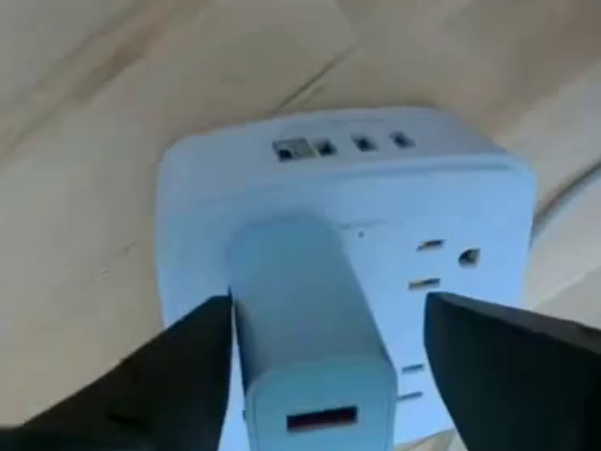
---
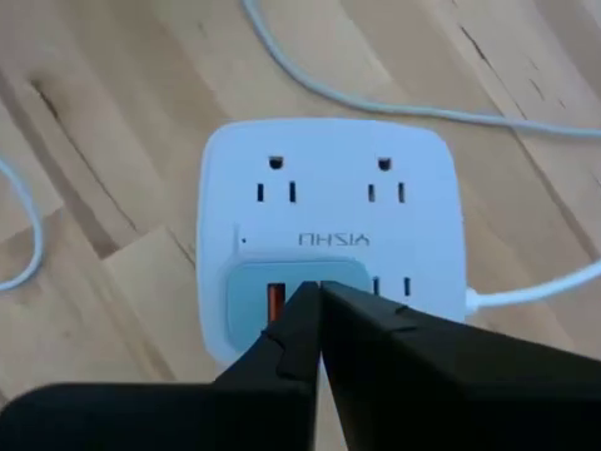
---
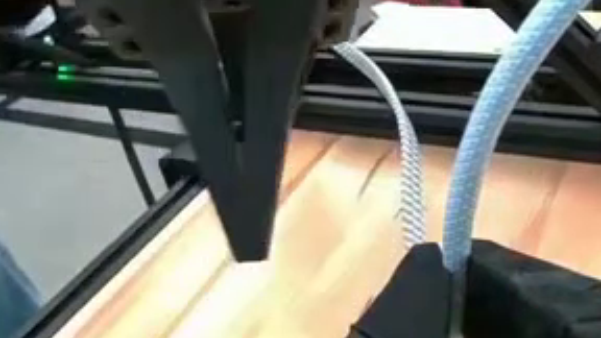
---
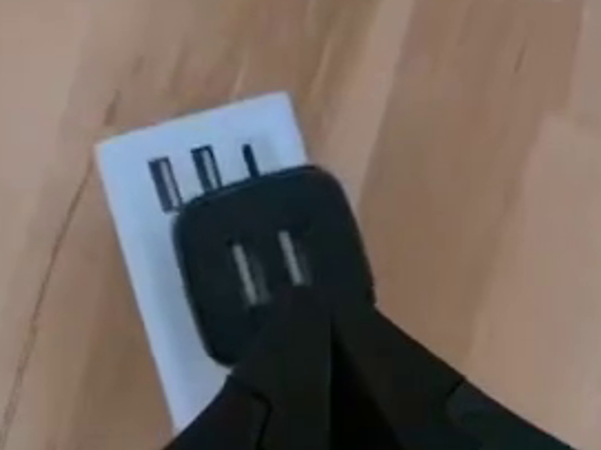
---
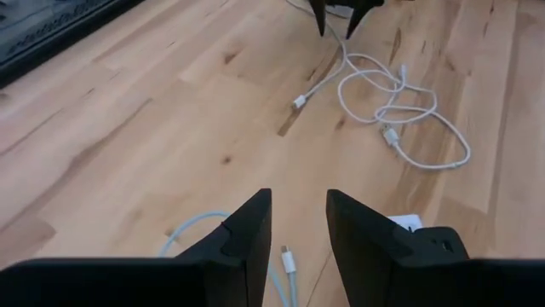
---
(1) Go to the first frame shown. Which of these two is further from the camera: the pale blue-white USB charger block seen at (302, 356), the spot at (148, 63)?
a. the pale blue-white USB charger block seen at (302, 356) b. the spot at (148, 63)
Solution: b
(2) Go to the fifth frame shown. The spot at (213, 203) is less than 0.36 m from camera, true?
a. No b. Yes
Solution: b
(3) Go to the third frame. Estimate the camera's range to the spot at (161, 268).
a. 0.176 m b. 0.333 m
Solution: b
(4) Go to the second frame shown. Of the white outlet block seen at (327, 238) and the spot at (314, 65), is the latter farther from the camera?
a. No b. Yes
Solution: b
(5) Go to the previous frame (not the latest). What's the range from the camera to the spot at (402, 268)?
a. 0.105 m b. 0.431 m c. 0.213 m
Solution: c
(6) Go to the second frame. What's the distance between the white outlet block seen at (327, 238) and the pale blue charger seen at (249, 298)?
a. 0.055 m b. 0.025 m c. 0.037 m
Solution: c
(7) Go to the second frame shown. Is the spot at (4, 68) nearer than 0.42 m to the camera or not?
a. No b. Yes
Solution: b
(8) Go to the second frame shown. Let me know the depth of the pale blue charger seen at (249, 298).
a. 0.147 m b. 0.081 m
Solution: a
